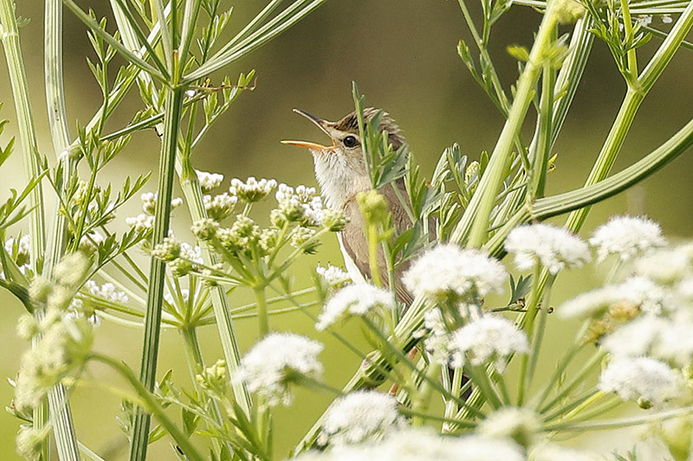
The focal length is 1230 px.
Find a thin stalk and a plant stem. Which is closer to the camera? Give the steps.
Thin stalk: at (216, 291), depth ~ 33.9 cm
Plant stem: at (505, 142), depth ~ 29.9 cm
Comparison: 29.9 < 33.9
Answer: plant stem
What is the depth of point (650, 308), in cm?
26.4
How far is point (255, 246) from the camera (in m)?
0.29
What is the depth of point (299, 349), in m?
0.27
